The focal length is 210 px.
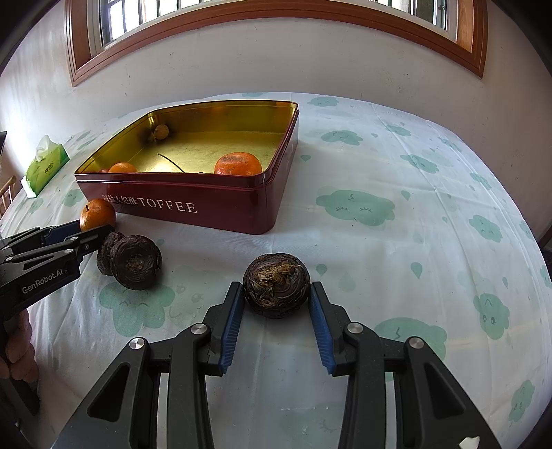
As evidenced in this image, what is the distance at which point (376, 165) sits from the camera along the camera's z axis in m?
0.222

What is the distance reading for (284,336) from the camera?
0.111 meters

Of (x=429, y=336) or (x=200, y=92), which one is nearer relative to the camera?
(x=429, y=336)

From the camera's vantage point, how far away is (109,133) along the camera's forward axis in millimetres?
366

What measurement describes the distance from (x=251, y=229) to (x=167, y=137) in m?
0.254

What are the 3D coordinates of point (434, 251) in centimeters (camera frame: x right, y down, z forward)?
(13.7, 1.4, 14.4)

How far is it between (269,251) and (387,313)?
90 mm

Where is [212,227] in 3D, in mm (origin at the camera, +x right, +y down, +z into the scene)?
(-48, -6, 160)

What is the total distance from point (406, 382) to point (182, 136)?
1.168ft

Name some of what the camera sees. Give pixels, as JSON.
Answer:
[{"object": "dark water chestnut", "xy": [276, 283]}]

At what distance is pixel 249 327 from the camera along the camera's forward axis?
0.114m

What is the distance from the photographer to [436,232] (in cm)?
15.7

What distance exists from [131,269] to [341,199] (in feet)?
0.578

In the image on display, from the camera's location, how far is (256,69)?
1.514 ft

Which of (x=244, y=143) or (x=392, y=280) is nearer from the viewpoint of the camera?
(x=392, y=280)

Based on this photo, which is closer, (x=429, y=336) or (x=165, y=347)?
(x=165, y=347)

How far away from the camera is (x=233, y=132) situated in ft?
0.895

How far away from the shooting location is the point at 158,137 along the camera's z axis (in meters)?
0.274
